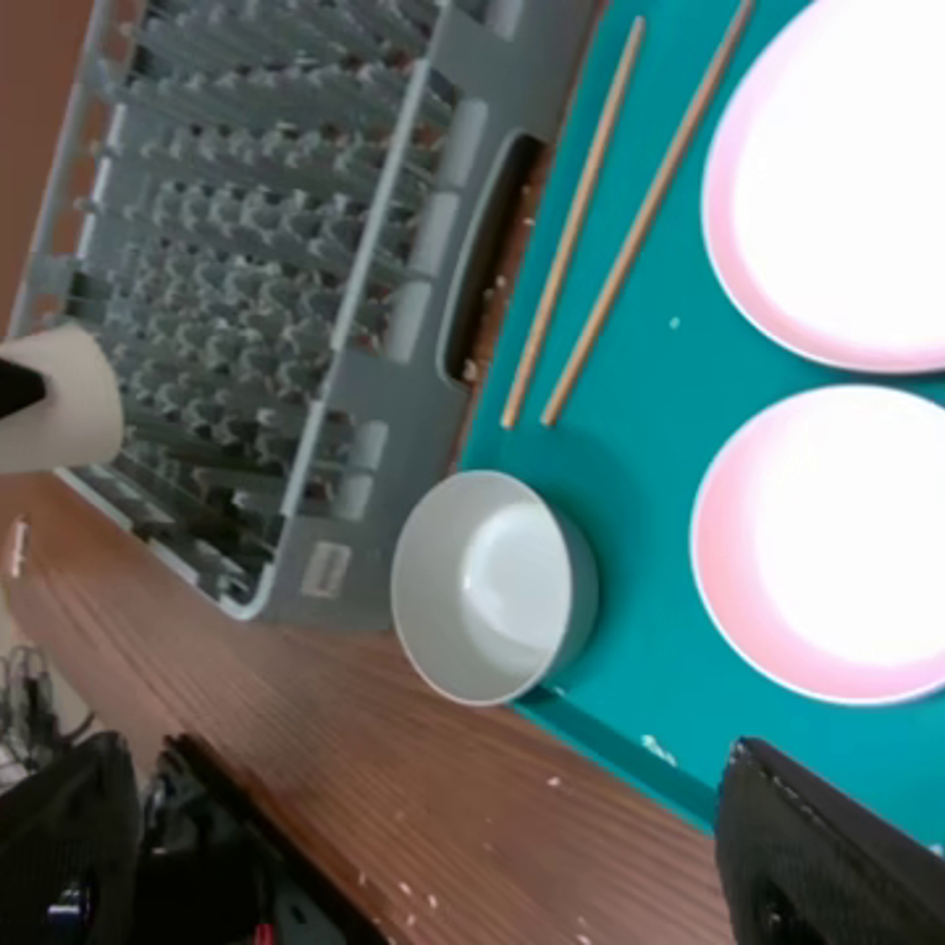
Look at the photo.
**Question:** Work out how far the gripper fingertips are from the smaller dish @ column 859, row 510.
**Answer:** about 12.4 inches

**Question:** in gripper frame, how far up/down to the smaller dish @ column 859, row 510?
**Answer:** 3.6 inches down

